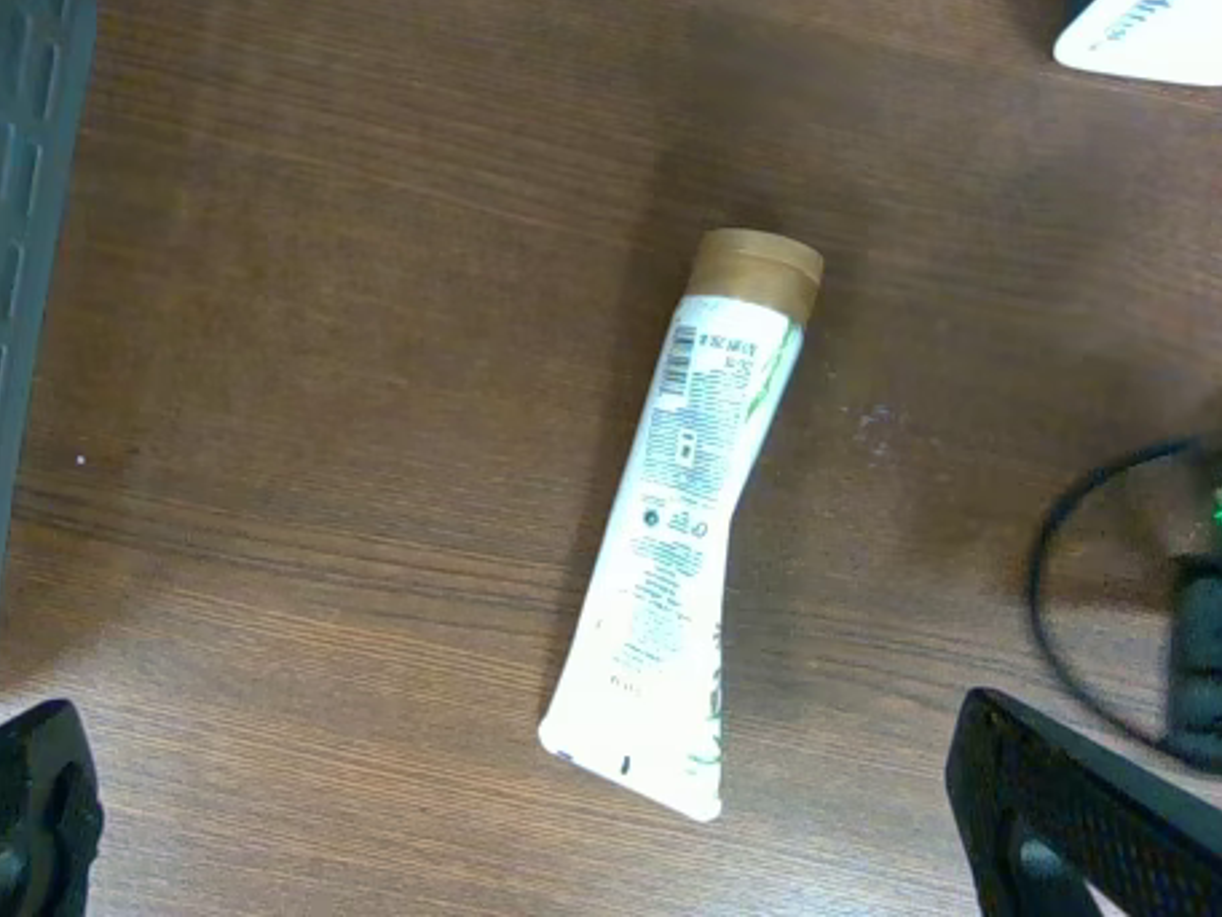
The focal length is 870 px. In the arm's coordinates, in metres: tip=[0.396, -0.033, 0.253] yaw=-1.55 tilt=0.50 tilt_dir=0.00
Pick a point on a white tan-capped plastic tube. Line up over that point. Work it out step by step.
White tan-capped plastic tube: pixel (636, 706)
Where the gripper would land: (516, 544)
Gap right in the picture ≈ 0.046 m
Gap up in the picture ≈ -0.057 m
Picture right, in the arm's axes = (cos(yaw), sin(yaw)) = (cos(-1.55), sin(-1.55)) = (0.021, -1.000)
Picture up, in the arm's axes = (-sin(yaw), cos(yaw)) = (1.000, 0.021)
Move = gap right × picture right + gap up × picture up = 0.046 × (0.021, -1.000) + (-0.057) × (1.000, 0.021) = (-0.056, -0.047) m
New position = tip + move = (0.396, -0.033) + (-0.056, -0.047) = (0.340, -0.080) m
Distance to move = √((-0.056)² + (-0.047)²) = 0.073 m
Already lined up (within 0.02 m)? 0.073 ≥ 0.02, so no
